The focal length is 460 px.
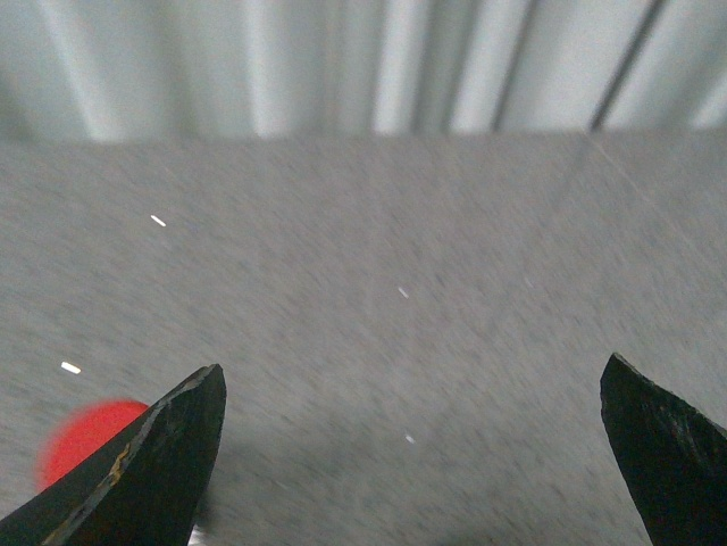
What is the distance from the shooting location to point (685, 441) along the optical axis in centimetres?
7.5

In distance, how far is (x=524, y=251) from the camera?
0.325 metres

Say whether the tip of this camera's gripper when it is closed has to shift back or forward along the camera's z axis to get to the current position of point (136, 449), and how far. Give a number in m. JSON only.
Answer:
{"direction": "back", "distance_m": 0.031}

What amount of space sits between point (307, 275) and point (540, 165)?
0.808 feet

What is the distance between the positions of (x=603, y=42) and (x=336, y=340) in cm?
38.3

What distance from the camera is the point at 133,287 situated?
0.268 m

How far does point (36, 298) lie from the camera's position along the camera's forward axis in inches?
10.06

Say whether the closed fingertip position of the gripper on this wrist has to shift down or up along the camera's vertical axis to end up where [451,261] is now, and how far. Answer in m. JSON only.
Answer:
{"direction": "up", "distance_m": 0.031}

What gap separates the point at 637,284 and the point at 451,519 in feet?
0.705

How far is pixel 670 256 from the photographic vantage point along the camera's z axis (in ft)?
1.106

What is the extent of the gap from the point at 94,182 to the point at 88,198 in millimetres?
18

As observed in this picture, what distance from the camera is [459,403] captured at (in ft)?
0.790

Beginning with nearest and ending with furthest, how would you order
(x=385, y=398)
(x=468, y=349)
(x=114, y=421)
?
1. (x=114, y=421)
2. (x=385, y=398)
3. (x=468, y=349)

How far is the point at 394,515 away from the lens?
201 millimetres

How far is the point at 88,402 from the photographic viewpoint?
22.0 cm

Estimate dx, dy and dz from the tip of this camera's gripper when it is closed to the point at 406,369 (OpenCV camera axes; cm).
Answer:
(1.3, 3.1, 14.9)

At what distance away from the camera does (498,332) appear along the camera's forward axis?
0.274 m

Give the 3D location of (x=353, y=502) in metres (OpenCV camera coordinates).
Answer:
(-0.004, 0.100, 0.203)

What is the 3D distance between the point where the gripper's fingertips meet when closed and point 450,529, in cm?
13.8

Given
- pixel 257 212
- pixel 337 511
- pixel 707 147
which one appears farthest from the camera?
pixel 707 147

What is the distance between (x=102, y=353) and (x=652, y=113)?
0.558 metres

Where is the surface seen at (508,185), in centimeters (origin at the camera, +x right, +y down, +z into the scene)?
(12.1, -7.8, 37.8)

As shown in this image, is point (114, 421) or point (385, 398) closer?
point (114, 421)

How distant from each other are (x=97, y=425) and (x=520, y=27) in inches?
17.09

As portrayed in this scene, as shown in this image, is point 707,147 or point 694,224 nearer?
point 694,224

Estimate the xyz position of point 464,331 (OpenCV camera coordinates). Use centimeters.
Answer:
(6.0, 3.1, 27.2)

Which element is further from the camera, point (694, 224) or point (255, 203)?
point (694, 224)
